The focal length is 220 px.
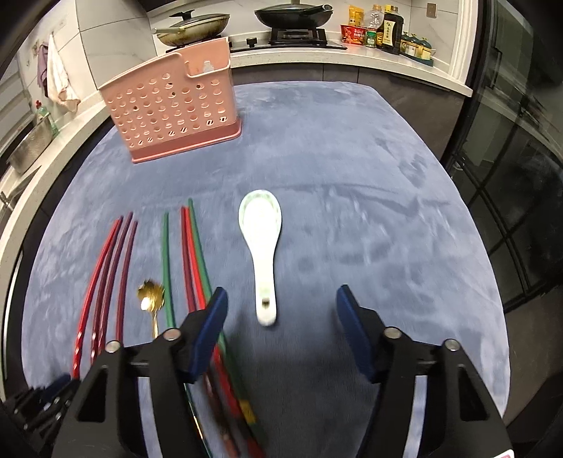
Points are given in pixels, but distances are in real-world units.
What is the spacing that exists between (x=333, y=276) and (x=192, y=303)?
4.60 inches

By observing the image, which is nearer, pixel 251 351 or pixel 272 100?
pixel 251 351

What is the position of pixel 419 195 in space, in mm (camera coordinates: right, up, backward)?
(158, 48, -214)

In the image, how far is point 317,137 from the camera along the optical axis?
0.274m

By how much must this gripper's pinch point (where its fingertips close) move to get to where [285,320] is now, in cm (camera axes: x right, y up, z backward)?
(0.1, -2.6, -2.5)

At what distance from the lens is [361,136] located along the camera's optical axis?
27.6 centimetres

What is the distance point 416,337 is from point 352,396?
0.068 metres

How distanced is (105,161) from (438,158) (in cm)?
124.7

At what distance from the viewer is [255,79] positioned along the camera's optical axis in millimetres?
559

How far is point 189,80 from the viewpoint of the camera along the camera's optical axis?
0.639ft

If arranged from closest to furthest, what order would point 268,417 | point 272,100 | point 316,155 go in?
1. point 268,417
2. point 316,155
3. point 272,100

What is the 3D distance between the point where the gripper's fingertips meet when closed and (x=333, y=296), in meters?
0.051

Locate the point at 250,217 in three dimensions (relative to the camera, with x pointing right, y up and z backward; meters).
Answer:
(-0.028, 0.017, -0.191)

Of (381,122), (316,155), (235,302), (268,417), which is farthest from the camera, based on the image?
(381,122)

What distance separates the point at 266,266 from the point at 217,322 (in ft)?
0.237

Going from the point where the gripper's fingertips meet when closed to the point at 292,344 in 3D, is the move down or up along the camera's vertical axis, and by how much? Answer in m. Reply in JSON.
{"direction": "down", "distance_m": 0.041}

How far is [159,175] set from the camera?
253 mm

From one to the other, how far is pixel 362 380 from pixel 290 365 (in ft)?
0.179

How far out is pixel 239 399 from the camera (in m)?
0.120

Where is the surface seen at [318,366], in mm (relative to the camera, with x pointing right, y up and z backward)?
(26, -92, -134)

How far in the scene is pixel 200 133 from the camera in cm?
26.4

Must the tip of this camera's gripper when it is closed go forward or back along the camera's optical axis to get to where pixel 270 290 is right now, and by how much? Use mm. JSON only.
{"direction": "forward", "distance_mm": 19}

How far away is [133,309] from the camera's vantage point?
160mm

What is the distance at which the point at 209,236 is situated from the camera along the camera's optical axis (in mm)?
198

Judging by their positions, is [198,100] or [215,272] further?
[198,100]

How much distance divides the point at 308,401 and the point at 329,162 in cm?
24.1

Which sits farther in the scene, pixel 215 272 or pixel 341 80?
pixel 341 80
